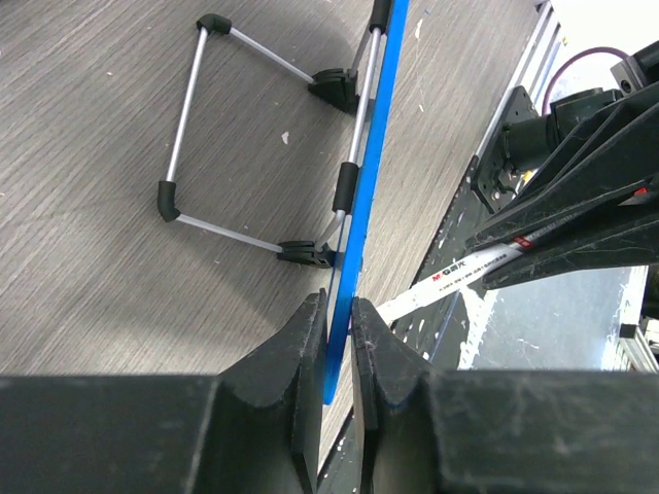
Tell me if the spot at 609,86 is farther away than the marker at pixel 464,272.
yes

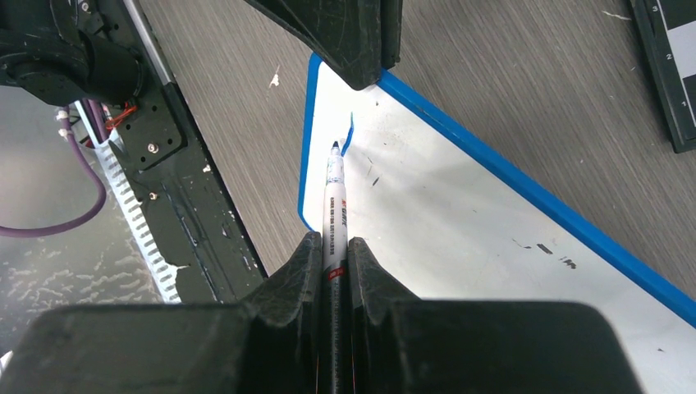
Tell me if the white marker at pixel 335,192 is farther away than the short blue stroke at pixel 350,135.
no

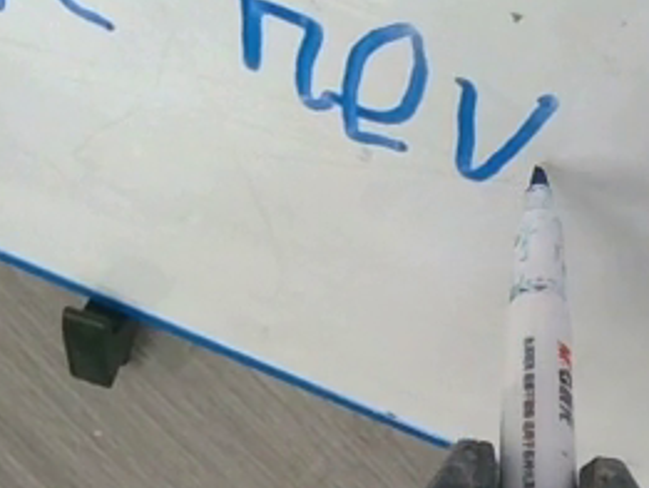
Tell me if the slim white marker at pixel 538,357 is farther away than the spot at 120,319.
no

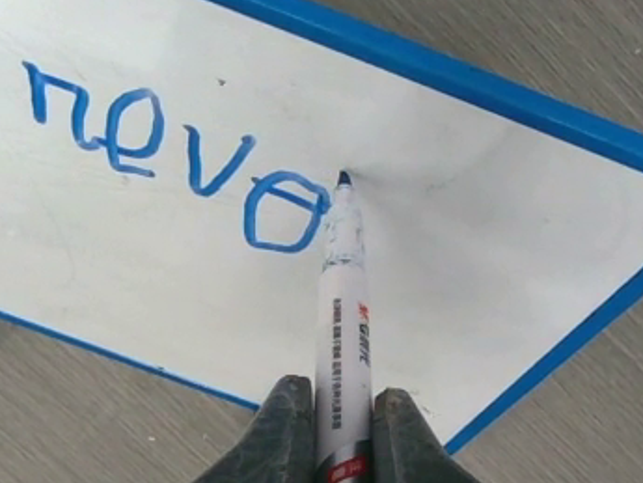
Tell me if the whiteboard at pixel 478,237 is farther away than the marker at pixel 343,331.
yes

